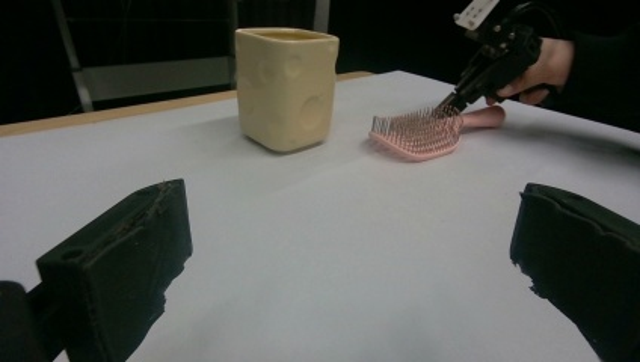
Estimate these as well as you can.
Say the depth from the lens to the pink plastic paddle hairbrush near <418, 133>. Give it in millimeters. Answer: around 375 millimeters
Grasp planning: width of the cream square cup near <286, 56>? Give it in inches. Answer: around 3.9 inches
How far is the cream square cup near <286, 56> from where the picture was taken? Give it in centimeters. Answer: around 28.3 centimeters
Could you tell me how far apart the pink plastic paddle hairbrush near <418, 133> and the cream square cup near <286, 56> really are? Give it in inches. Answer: around 7.0 inches
